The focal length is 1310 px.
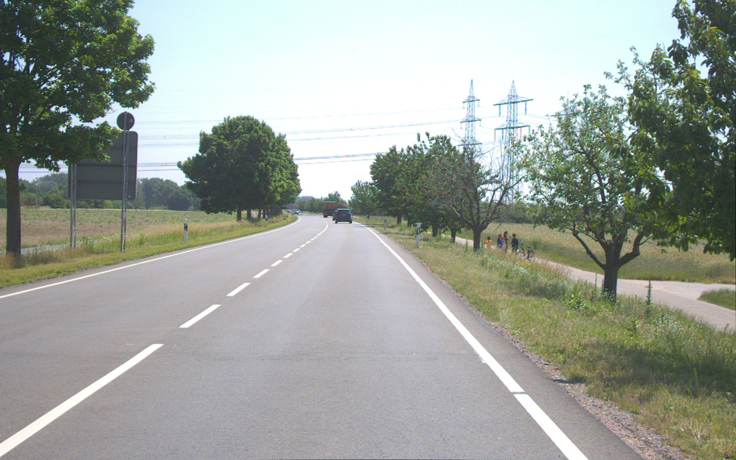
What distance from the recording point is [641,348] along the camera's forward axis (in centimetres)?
1551

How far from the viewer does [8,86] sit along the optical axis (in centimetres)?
3487

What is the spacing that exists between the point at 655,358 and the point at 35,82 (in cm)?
2347

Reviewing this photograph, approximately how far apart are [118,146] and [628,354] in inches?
1013

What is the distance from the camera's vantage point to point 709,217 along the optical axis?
1470 centimetres

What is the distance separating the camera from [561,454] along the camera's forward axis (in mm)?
8197

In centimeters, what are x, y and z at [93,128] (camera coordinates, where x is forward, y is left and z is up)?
(3820, 792, 279)

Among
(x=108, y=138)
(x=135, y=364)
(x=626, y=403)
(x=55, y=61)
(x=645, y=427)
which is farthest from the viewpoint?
(x=108, y=138)

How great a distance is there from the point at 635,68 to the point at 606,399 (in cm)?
1854

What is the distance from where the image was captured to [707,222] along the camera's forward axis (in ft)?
49.5

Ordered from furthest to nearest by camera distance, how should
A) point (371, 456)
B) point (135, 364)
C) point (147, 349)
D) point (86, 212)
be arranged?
point (86, 212) → point (147, 349) → point (135, 364) → point (371, 456)

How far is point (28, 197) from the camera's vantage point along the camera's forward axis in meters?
37.2

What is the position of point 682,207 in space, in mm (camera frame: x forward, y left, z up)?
(14697, -3546, 192)

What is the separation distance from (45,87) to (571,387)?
2563 centimetres

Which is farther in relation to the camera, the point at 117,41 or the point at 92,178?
the point at 92,178

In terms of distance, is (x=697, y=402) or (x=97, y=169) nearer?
(x=697, y=402)

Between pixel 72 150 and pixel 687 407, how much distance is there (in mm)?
27967

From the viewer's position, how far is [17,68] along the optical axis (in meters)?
34.6

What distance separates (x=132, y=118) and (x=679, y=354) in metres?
30.5

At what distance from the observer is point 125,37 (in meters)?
35.1

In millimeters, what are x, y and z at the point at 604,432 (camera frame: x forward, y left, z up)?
(9017, -1642, -1415)

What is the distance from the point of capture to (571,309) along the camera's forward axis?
2193 cm

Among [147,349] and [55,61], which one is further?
[55,61]
